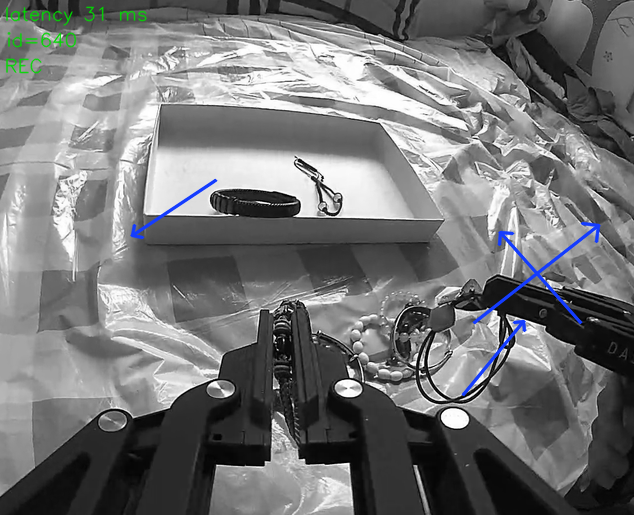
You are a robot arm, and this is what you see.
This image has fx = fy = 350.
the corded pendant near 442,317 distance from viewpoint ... 22.5cm
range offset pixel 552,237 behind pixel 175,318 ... 21.2cm
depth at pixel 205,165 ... 34.9cm
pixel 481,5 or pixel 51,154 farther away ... pixel 481,5
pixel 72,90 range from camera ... 38.0cm
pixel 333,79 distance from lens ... 61.7cm
